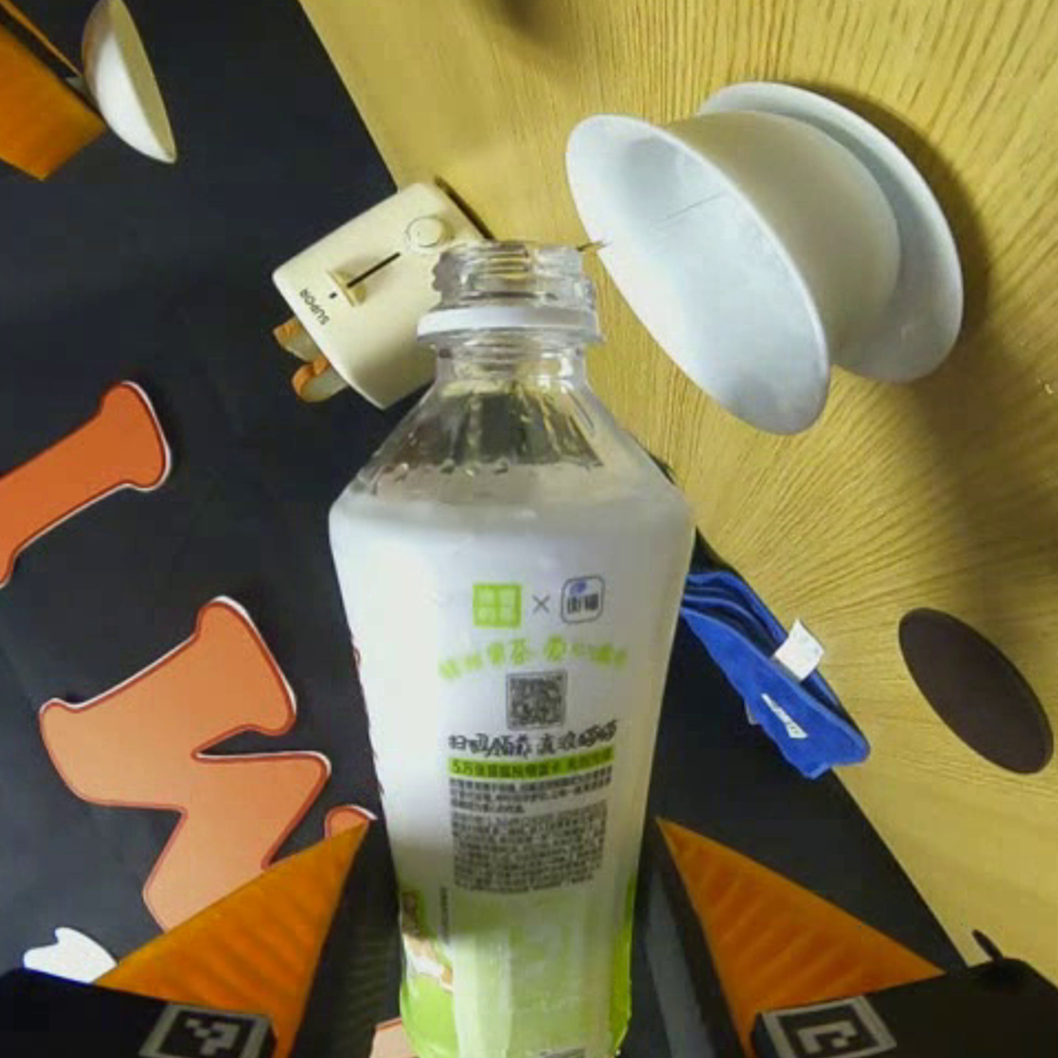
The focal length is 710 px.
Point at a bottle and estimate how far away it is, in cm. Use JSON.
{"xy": [511, 652], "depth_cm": 9.1}
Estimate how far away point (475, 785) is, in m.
0.096
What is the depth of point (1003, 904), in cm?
32.7
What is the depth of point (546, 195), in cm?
30.4
